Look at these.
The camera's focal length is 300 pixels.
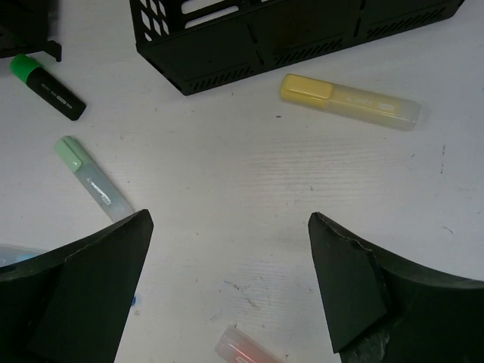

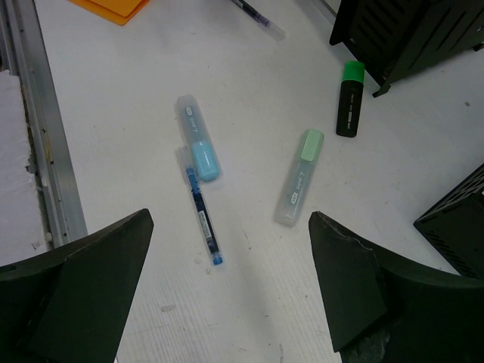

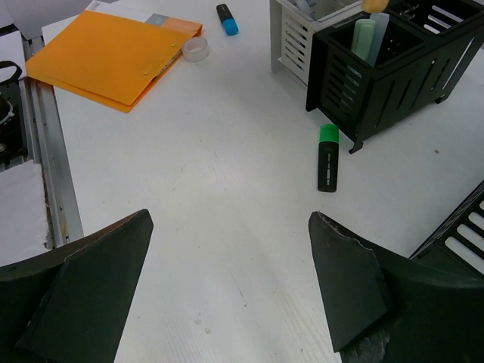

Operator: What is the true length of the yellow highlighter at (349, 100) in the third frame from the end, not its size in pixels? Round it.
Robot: 5 in or so.
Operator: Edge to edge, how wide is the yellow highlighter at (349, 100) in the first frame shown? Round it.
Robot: roughly 1 in
